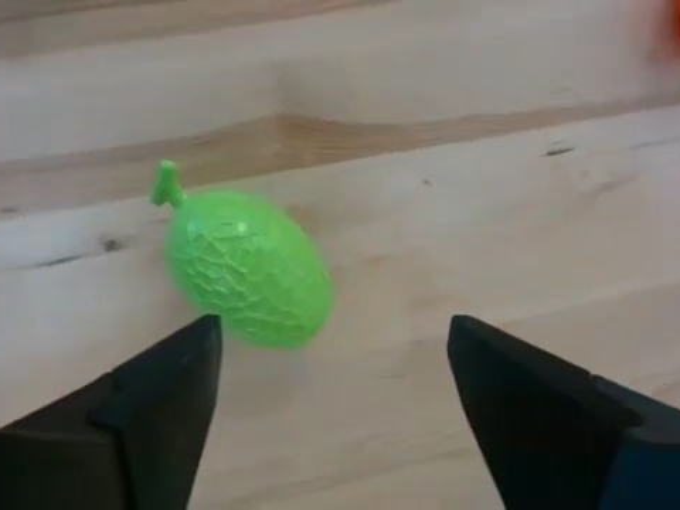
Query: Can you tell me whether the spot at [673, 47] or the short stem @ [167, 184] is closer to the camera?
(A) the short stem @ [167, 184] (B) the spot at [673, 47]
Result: A
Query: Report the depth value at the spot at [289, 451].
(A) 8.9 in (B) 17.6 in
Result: A
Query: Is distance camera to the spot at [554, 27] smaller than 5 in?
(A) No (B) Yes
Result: A
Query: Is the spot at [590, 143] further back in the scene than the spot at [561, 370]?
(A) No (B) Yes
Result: B
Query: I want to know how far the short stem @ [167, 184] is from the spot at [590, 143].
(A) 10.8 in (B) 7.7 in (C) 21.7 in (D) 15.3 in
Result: B
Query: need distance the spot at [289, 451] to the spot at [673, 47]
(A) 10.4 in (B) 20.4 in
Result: A
